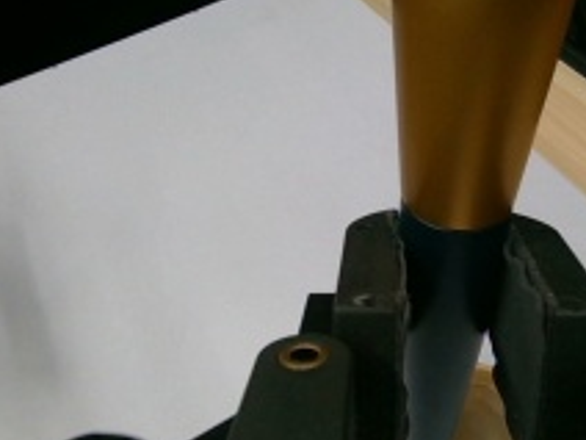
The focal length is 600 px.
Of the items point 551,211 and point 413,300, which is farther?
point 551,211

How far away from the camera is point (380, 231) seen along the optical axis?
9.5 centimetres

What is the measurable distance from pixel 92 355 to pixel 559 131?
33.4 cm

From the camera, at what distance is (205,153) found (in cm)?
43.2

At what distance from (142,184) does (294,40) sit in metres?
0.172

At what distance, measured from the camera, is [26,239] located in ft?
1.365

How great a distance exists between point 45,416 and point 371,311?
0.309m

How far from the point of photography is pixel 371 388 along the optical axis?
0.075 meters

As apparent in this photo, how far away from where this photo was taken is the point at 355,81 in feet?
1.469

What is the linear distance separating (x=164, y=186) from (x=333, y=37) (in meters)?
0.183

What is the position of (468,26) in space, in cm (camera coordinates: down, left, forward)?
(-2.1, -1.9, 6.1)

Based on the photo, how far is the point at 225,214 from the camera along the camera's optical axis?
0.394 metres

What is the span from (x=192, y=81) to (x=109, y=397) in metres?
0.251

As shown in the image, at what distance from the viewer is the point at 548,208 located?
0.345 meters

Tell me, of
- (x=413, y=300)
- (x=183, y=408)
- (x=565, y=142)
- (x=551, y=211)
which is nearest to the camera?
(x=413, y=300)

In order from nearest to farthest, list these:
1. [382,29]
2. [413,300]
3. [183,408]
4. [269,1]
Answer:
[413,300] < [183,408] < [382,29] < [269,1]

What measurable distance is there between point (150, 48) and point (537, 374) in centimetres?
49.9

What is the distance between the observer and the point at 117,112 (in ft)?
1.569

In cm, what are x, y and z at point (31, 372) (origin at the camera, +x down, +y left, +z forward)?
(8.3, 14.0, 35.3)

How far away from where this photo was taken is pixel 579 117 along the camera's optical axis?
41.2 centimetres

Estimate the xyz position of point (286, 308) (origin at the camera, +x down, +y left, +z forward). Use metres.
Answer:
(0.049, 0.003, 0.341)

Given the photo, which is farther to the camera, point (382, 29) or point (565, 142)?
point (382, 29)
